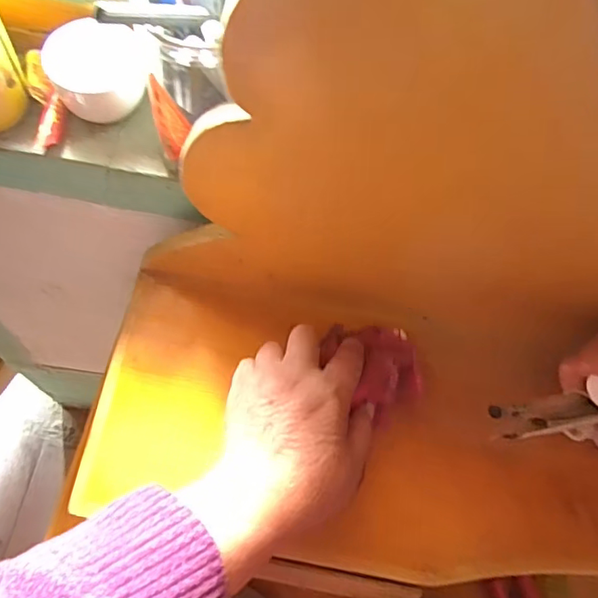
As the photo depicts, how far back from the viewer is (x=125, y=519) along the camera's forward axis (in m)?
0.271

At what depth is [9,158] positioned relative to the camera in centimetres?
37.7

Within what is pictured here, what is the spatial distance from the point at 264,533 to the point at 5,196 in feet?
1.201

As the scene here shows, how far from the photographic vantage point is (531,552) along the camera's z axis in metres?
0.396

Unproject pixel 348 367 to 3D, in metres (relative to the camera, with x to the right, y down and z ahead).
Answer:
(0.031, 0.045, 0.380)

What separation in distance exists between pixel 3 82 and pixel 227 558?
343 mm

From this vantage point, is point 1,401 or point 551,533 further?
point 1,401

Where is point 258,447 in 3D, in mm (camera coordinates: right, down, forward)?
(-27, 87, 330)

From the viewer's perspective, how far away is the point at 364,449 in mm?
365

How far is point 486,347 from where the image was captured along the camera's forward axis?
1.475 ft

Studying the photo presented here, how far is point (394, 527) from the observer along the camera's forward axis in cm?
39.8

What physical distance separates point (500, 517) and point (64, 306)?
540 millimetres

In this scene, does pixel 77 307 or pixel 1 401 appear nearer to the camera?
pixel 77 307

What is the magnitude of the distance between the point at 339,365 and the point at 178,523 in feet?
0.500

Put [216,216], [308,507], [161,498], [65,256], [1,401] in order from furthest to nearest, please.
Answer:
[1,401]
[65,256]
[216,216]
[308,507]
[161,498]

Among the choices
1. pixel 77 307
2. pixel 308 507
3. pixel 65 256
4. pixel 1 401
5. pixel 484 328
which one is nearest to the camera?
pixel 308 507

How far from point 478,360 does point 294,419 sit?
18.7cm

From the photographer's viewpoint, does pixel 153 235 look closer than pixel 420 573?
No

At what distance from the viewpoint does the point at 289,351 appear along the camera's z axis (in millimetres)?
377

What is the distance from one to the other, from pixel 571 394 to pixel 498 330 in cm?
8.0

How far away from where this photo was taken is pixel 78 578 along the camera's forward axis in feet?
0.778

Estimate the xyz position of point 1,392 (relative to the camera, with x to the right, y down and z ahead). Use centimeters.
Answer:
(-62.4, 19.0, 106.6)

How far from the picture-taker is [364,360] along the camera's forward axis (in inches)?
15.43
